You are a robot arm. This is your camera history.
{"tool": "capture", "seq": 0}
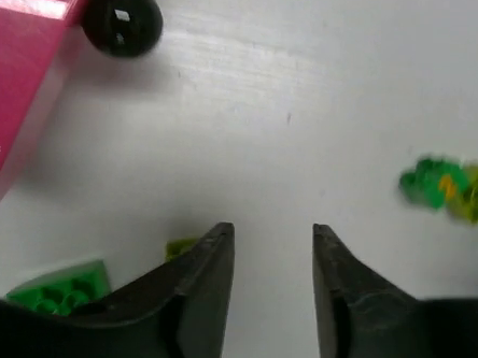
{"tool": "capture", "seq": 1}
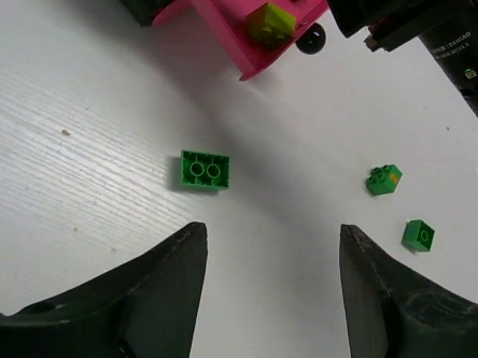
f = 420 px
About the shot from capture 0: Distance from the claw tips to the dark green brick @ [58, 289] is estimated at sixteen centimetres.
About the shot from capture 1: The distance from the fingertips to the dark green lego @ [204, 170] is twenty-six centimetres.
